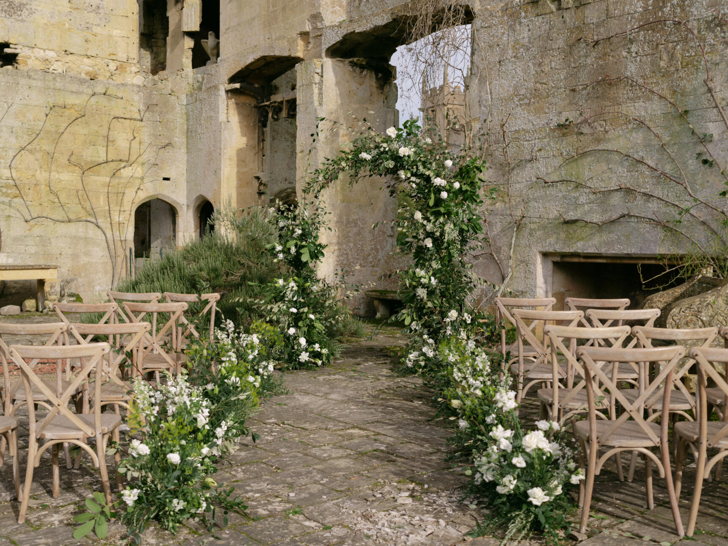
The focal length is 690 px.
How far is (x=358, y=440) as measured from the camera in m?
4.52

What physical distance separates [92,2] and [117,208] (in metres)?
3.82

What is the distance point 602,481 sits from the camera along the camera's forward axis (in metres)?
3.78

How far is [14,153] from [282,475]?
33.2 ft

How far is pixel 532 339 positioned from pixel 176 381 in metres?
2.45

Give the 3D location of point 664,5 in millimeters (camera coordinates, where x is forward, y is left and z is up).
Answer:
(6672, -2914, 2594)

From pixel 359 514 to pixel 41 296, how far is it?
10.3 m

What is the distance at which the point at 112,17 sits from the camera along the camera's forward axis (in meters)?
13.0

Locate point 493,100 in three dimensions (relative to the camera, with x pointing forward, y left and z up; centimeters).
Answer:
(810, -152, 202)

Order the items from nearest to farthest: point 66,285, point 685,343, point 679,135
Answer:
point 685,343 → point 679,135 → point 66,285

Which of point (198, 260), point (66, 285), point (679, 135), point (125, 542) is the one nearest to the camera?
point (125, 542)

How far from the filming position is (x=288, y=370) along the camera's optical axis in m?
6.91

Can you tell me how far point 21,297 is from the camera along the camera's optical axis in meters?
12.8

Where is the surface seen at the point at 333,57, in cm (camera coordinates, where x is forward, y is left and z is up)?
(1052, 46, 330)

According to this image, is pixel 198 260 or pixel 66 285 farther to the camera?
pixel 66 285

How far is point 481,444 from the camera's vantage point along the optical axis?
12.3 feet

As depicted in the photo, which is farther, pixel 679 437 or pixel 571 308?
pixel 571 308

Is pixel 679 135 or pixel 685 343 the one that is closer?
pixel 685 343

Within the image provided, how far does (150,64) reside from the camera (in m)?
17.0

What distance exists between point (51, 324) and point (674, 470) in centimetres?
344

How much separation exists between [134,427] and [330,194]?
738cm

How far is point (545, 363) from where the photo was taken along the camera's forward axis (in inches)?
203

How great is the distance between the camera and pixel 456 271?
22.3ft
